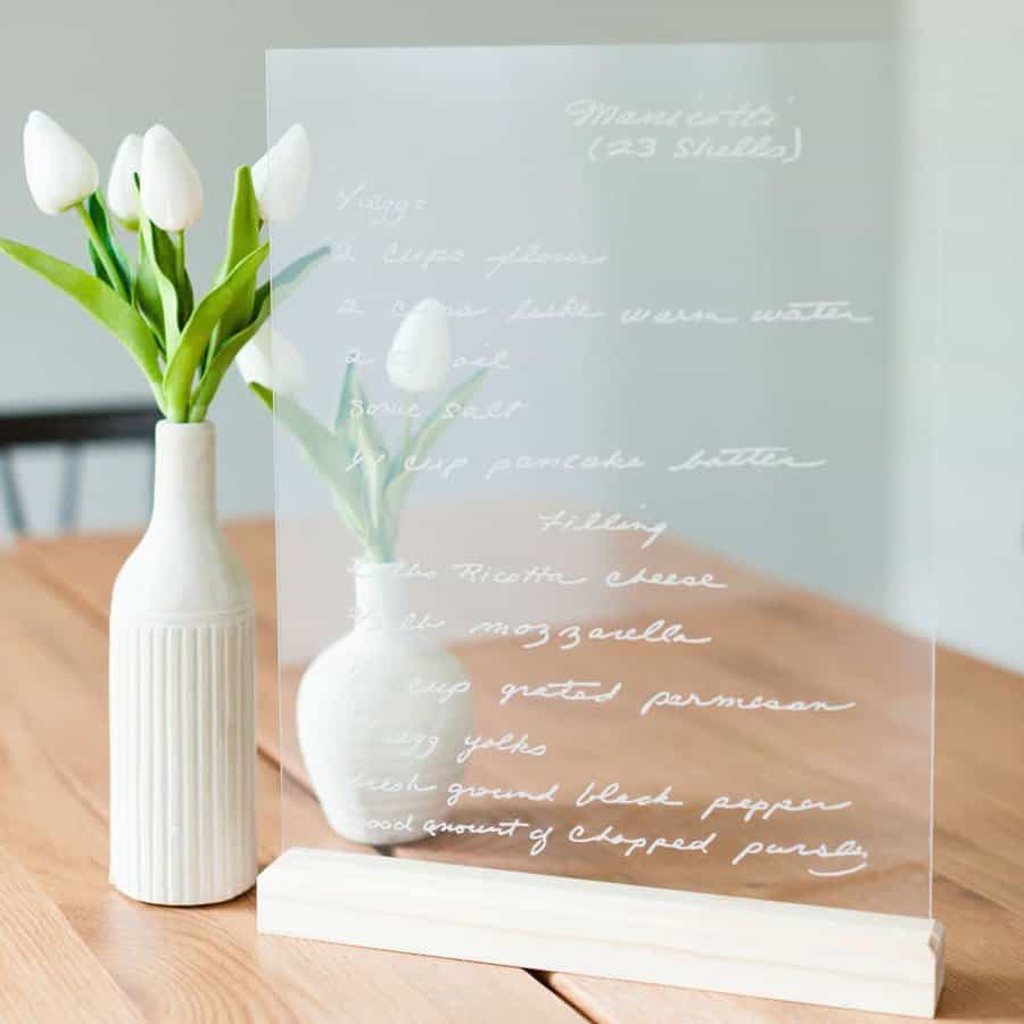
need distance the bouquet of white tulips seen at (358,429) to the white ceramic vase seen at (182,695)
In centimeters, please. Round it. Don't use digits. Eleven centimetres
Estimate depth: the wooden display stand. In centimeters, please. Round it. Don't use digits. Seventy-nine centimetres
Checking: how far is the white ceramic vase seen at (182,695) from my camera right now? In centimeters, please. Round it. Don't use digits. Eighty-three centimetres
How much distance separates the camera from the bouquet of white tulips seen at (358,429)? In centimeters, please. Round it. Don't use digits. Eighty-two centimetres
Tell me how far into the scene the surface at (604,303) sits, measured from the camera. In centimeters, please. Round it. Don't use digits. Seventy-eight centimetres
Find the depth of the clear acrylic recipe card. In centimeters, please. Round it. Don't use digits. Seventy-nine centimetres
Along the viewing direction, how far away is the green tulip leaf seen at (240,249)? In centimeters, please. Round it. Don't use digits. Eighty-three centimetres
